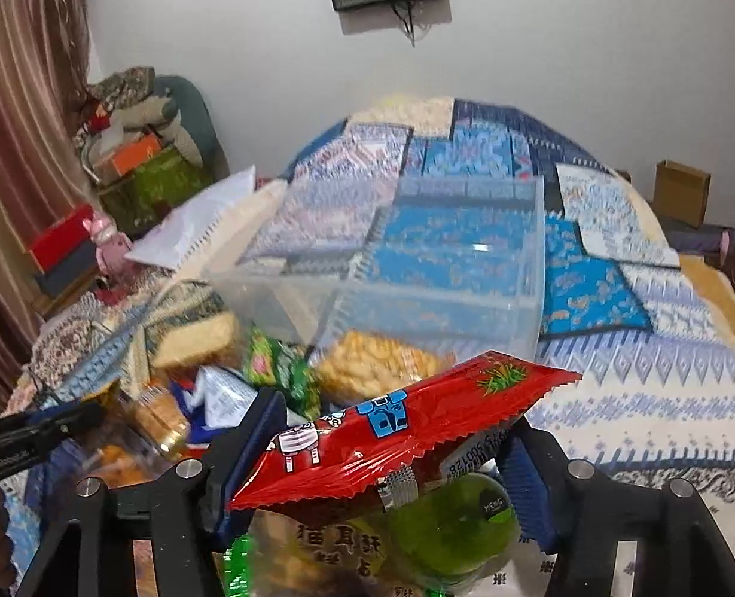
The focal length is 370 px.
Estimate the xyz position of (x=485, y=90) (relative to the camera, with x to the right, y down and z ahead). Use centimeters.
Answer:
(42.6, -76.8, 115.5)

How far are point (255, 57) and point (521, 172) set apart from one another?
4.483 feet

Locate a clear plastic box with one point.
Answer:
[423, 267]

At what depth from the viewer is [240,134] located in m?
1.55

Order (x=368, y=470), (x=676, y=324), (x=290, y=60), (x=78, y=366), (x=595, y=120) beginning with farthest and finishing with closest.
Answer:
(x=290, y=60)
(x=595, y=120)
(x=78, y=366)
(x=676, y=324)
(x=368, y=470)

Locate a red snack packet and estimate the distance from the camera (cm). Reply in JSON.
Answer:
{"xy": [412, 416], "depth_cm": 8.6}

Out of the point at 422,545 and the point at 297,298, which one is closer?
the point at 422,545

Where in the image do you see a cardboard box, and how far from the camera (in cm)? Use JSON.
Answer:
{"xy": [682, 190], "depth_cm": 84.3}

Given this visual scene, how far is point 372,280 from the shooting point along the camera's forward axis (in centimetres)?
33.8

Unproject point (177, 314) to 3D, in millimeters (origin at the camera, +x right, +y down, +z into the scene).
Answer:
(-217, 18, 384)

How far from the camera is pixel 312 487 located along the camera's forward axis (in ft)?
0.23

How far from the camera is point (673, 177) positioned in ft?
2.80

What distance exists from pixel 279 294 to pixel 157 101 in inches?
66.31

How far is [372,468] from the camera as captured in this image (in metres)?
0.07

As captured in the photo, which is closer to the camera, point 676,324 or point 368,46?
point 676,324

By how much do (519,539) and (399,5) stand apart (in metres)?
1.45

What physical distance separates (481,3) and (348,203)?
1.10 m

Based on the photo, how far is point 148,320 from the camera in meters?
0.38

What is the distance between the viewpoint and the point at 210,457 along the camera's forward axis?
0.08 meters

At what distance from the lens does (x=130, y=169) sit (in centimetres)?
125.9
